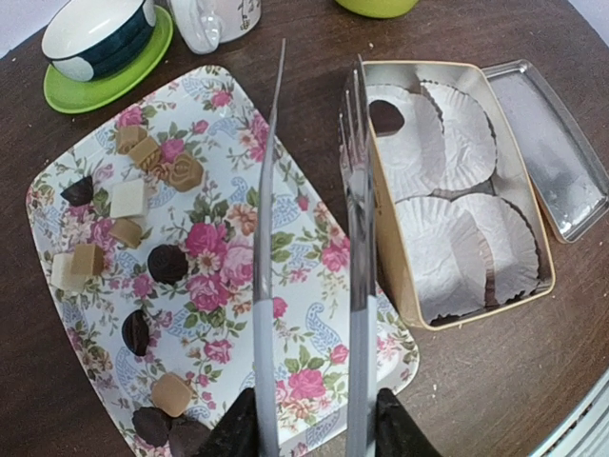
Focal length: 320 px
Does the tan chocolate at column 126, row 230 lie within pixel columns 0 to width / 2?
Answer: Yes.
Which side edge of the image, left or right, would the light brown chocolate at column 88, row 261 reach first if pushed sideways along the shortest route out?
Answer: Left.
